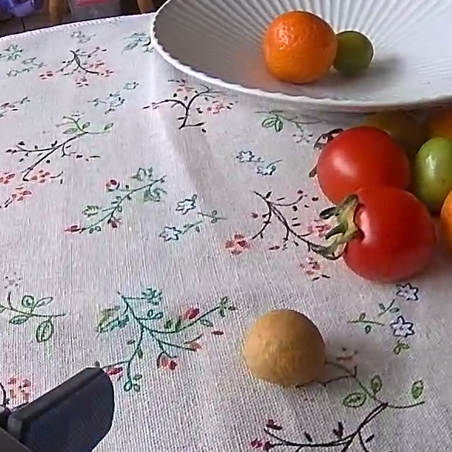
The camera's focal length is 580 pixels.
To centre the white ribbed plate at [440, 45] by trimming the frame, which side should I trim, right or left? Answer: Left
Which way should the white ribbed plate at [440, 45] slide to reach the farther side edge of the photo, left or right? Answer: Left
